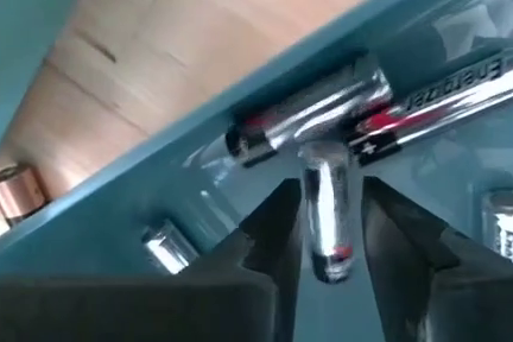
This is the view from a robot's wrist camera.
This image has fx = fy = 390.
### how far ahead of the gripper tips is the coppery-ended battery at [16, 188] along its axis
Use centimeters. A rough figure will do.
3 cm in the pointing direction.

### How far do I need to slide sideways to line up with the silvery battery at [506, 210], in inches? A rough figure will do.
Looks like 2 in to the right.

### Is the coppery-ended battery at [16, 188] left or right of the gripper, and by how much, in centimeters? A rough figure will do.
11 cm to the left, approximately.

